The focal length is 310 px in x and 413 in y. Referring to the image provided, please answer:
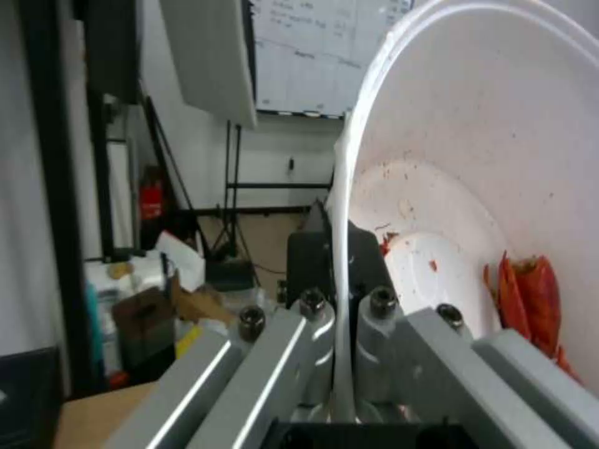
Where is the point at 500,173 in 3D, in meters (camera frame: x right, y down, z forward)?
(0.155, -0.031, 0.232)

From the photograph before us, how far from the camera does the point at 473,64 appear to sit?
0.641 feet

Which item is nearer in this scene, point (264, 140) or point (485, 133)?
point (485, 133)

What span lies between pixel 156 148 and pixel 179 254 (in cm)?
92.8

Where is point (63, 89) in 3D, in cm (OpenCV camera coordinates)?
(-38.6, -16.9, 49.0)

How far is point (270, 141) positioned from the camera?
301.3 centimetres

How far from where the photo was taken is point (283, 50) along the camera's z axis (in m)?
2.58

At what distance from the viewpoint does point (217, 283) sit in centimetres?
208.7

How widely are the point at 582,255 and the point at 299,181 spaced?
3123 millimetres

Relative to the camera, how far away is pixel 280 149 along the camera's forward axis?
3.08 meters

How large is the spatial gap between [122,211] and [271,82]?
1.53m

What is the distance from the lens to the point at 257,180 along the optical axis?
309.6cm

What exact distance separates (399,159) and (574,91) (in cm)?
11.0

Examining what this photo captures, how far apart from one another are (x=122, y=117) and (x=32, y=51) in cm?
141.4

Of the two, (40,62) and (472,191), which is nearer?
(472,191)

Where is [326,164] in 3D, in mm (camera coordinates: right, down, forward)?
(297, -516, 3378)

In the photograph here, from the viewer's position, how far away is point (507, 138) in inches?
8.69

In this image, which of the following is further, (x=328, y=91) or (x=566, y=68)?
(x=328, y=91)

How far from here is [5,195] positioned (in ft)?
1.68

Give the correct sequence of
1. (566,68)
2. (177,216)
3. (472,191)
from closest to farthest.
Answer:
(566,68), (472,191), (177,216)

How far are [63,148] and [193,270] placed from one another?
4.408 ft

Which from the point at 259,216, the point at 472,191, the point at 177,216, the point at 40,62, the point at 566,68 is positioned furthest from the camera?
the point at 259,216

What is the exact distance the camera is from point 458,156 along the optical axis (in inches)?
9.22
